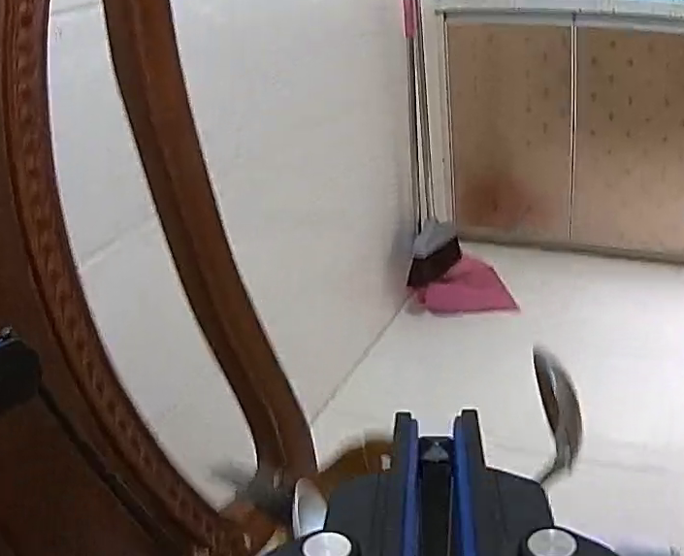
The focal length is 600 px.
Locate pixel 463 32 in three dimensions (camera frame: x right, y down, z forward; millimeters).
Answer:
(333, -713, 1606)

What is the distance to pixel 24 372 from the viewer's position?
161mm

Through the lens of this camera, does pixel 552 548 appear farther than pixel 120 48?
No

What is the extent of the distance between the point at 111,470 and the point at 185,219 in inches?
6.41

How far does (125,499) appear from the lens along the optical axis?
1.096 feet

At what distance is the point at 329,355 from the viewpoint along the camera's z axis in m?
1.29

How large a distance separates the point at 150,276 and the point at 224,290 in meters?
0.44

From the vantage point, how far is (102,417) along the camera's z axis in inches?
12.79

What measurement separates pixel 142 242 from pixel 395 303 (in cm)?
86.3

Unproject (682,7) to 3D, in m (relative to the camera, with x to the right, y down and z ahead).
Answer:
(0.863, -0.723, 1.264)

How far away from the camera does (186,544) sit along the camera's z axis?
0.37 metres

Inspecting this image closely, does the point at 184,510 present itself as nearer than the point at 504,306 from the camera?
Yes

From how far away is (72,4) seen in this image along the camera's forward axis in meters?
0.61

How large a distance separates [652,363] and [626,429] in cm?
24.7

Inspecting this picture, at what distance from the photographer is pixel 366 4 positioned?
1.20 meters

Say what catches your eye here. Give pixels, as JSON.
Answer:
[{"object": "wooden utensil holder", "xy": [351, 461]}]

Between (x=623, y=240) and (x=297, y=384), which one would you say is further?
(x=623, y=240)

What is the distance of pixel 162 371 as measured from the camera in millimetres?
840
